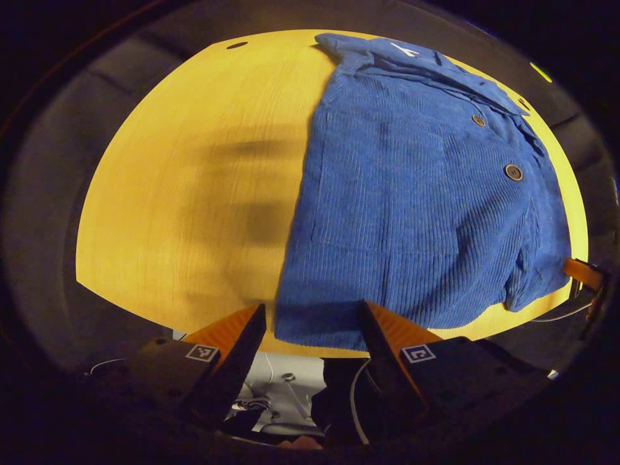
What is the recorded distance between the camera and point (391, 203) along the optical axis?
149 mm

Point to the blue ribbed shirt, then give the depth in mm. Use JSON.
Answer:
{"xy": [416, 206], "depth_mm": 149}

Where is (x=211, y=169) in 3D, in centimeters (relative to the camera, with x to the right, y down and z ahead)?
(-9.4, -6.9, 17.2)

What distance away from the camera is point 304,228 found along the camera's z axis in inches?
6.05

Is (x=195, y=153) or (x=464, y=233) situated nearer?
(x=464, y=233)

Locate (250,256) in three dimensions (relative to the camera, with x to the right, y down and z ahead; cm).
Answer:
(-4.7, 2.2, 15.7)

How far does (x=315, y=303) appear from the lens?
0.474 ft

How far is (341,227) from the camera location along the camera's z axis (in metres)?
0.150

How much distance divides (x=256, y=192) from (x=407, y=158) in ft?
0.439

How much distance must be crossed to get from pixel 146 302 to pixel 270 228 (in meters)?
0.174

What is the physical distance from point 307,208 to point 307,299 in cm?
7.8

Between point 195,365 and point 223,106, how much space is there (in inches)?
10.60

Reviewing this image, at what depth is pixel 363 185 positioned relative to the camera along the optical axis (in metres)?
0.154

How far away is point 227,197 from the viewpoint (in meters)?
0.166

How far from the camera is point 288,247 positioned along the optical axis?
155 mm

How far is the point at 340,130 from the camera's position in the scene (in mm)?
161
